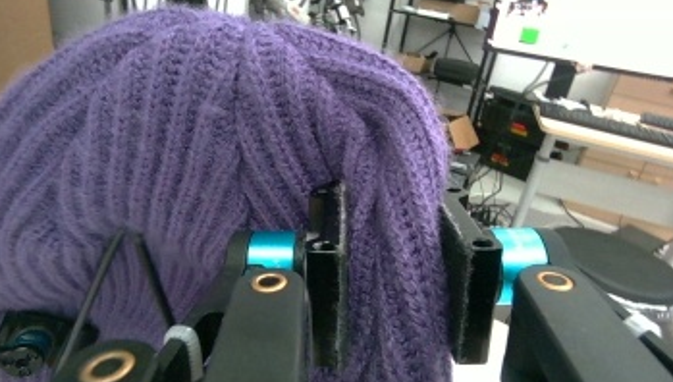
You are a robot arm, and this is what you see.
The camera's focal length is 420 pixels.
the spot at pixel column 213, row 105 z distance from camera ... 9.7 centimetres.
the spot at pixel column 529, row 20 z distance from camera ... 144.7 centimetres.
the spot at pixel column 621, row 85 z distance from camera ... 208.3 centimetres.
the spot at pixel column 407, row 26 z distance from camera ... 322.9 centimetres.
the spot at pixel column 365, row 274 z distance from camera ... 9.0 centimetres.
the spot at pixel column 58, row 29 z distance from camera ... 186.2 centimetres.
